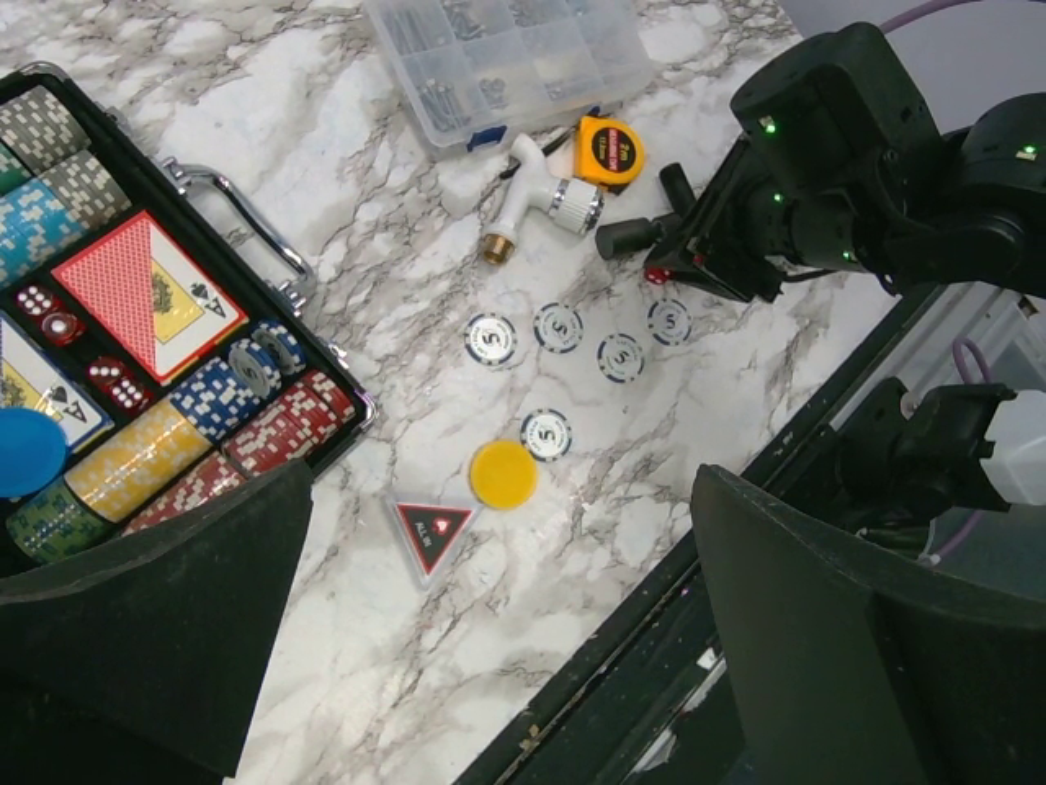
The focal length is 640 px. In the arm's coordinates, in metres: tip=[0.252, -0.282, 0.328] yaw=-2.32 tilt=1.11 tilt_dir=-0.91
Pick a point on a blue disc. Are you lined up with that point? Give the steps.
Blue disc: at (35, 450)
Going straight down, the gripper lands at: (374, 518)
Gap right in the image: about -0.191 m
Gap up in the image: about 0.034 m
Image right, in the arm's axes = (cos(yaw), sin(yaw)) = (cos(-2.32), sin(-2.32)) = (-0.681, -0.732)
Image up, in the arm's axes = (-sin(yaw), cos(yaw)) = (0.732, -0.681)
Move = gap right * image right + gap up * image up = -0.191 * (-0.681, -0.732) + 0.034 * (0.732, -0.681) = (0.155, 0.117) m
Goal = tip + move = (0.252, -0.282) + (0.155, 0.117) = (0.407, -0.165) m
Distance to move = sqrt(0.155^2 + 0.117^2) = 0.194 m
Lined up (within 0.02 m)? 0.194 >= 0.02, so no
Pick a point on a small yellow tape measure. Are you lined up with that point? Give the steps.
Small yellow tape measure: at (608, 148)
Going straight down, the gripper lands at: (374, 518)
Gap right in the image: about 0.169 m
Gap up in the image: about 0.297 m
Image right, in the arm's axes = (cos(yaw), sin(yaw)) = (cos(-2.32), sin(-2.32)) = (-0.681, -0.732)
Image up, in the arm's axes = (-sin(yaw), cos(yaw)) = (0.732, -0.681)
Move = gap right * image right + gap up * image up = 0.169 * (-0.681, -0.732) + 0.297 * (0.732, -0.681) = (0.102, -0.326) m
Goal = tip + move = (0.252, -0.282) + (0.102, -0.326) = (0.354, -0.608) m
Distance to move = sqrt(0.102^2 + (-0.326)^2) = 0.342 m
Lined up (within 0.02 m)? 0.342 >= 0.02, so no
